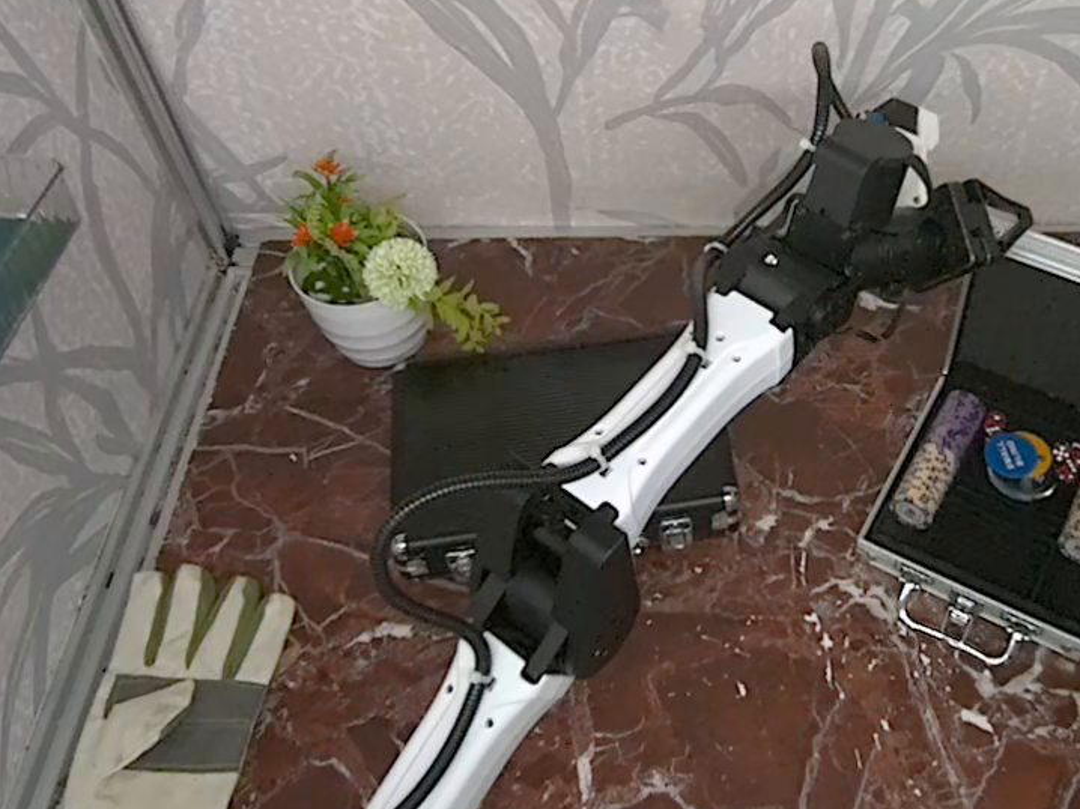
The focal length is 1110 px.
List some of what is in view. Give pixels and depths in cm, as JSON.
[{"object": "potted plant white pot", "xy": [366, 274], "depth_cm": 99.5}]
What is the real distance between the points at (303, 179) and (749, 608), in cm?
56.5
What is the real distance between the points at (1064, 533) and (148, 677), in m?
0.78
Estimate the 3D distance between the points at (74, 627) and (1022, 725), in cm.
82.8
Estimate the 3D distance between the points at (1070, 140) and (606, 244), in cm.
51.5
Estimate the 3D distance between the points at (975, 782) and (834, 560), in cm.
21.4
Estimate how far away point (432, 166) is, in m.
1.20
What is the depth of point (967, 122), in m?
1.17
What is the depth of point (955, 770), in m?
0.86
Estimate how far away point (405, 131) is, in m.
1.16
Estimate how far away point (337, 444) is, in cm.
106.4
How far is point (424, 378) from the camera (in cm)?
108.7
